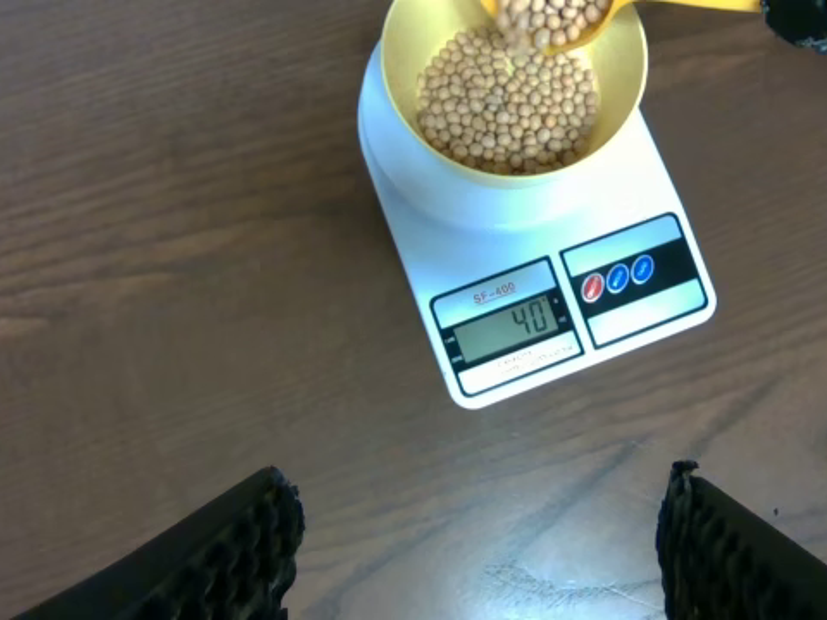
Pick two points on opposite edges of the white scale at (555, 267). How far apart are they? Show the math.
Actual size: about 14.9 cm
Opposite edges: (395, 239), (653, 143)
Size in pixels = sqrt((653 - 395)^2 + (239 - 143)^2) = 275 px
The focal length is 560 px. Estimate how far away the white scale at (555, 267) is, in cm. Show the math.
Depth = focal length * actual size / size in pixels = 560 * 14.9 / 275 = 30.3 cm
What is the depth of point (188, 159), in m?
0.322
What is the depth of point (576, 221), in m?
0.297
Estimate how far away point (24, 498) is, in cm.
29.0
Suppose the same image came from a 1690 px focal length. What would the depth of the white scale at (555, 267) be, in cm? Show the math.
Depth = focal length * actual size / size in pixels = 1690 * 14.9 / 275 = 91.6 cm
